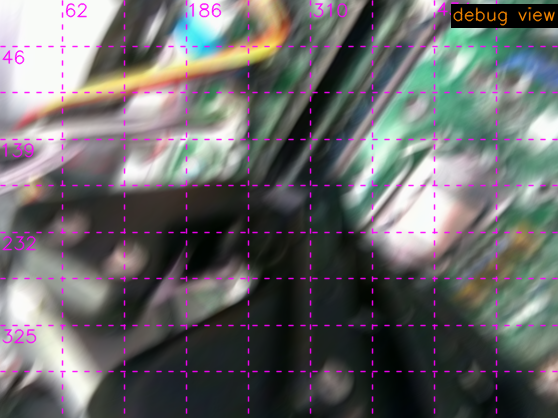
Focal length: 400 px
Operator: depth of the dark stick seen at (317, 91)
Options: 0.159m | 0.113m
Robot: 0.159m
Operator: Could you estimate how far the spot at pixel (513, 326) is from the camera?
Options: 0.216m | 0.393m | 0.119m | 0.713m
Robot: 0.216m
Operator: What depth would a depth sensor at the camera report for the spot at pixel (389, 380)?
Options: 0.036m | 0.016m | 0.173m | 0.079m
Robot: 0.079m
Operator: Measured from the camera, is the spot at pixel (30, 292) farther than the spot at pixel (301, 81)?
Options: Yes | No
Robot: No
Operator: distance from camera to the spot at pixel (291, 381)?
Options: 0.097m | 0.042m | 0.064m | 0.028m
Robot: 0.064m
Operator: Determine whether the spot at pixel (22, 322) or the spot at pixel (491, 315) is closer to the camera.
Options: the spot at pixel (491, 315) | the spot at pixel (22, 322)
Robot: the spot at pixel (22, 322)
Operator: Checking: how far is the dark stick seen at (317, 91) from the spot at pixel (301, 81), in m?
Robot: 0.010m
